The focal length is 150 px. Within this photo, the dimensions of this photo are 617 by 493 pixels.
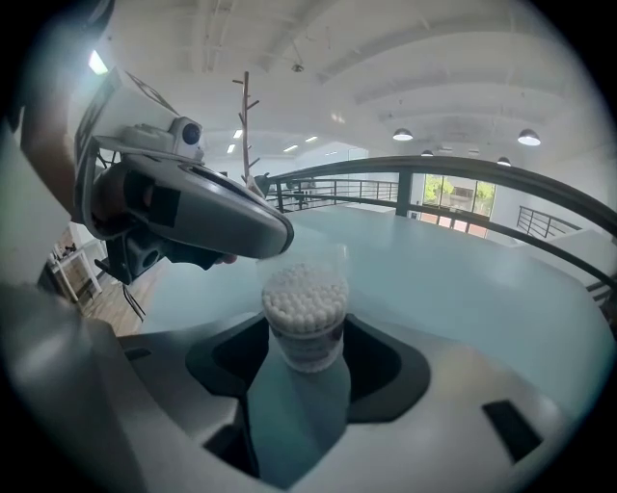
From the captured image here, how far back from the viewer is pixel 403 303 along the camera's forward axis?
6.28 inches

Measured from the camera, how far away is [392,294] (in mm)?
178

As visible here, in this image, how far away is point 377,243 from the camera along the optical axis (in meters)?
0.339

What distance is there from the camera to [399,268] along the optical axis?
23.3 centimetres

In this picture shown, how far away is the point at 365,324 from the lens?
0.228ft

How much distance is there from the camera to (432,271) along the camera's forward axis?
0.702 feet

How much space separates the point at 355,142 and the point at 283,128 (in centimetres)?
235.9

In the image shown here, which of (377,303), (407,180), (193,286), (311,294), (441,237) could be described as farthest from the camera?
(407,180)

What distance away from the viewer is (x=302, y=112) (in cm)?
307.6

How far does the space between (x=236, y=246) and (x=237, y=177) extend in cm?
590.9

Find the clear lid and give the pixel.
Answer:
(314, 258)

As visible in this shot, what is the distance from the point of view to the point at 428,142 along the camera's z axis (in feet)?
12.407

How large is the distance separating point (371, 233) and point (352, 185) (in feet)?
15.315

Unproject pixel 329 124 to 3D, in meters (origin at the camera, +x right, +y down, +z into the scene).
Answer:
(0.606, -3.455, 3.516)

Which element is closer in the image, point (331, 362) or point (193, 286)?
point (331, 362)

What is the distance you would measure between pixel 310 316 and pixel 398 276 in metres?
0.204

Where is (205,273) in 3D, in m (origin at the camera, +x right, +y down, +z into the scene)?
(-0.192, 0.057, 0.238)

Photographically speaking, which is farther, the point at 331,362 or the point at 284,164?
the point at 284,164
